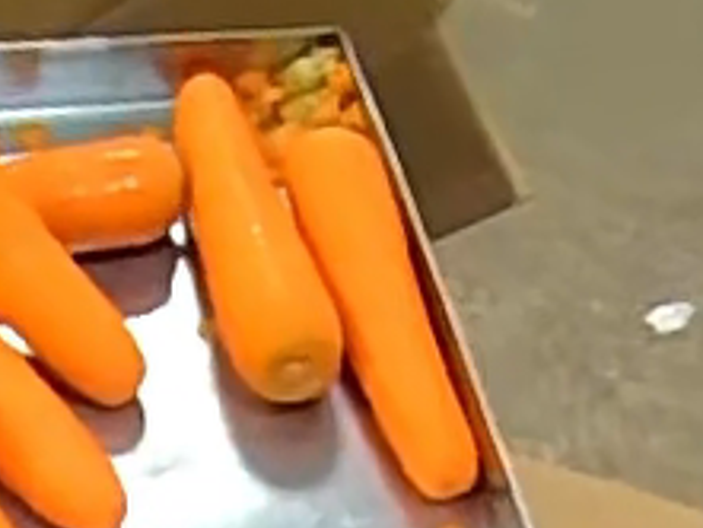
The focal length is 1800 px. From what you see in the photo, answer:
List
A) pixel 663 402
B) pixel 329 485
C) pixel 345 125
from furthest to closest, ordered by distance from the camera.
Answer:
pixel 663 402 → pixel 345 125 → pixel 329 485

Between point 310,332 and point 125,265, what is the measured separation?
3.67 inches

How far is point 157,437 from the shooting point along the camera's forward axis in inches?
27.21

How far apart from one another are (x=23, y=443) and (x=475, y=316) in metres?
1.44

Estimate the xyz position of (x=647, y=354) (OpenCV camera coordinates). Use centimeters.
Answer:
(32.4, 9.9, 206.3)

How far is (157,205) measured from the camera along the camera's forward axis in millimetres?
740

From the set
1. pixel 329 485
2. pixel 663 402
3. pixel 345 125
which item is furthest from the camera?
pixel 663 402

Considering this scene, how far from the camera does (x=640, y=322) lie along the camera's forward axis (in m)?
2.10

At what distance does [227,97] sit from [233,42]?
2.5 centimetres

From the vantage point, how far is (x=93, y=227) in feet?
2.36

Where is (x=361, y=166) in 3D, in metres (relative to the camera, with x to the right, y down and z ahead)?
(0.004, -0.041, 0.761)

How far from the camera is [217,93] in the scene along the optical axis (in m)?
0.81

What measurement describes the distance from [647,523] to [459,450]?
108.5 centimetres

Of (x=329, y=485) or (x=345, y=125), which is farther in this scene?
(x=345, y=125)

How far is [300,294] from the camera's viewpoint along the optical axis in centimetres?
70.0

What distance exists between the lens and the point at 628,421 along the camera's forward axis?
197.7cm

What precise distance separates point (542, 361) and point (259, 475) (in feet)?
4.41

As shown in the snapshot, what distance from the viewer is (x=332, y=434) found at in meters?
0.70

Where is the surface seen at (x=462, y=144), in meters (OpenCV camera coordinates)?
(0.066, -0.072, 1.102)

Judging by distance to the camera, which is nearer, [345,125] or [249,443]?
[249,443]

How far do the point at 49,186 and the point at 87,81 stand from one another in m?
0.11

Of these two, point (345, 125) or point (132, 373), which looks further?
point (345, 125)

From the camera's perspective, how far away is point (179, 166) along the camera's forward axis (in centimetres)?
75.7
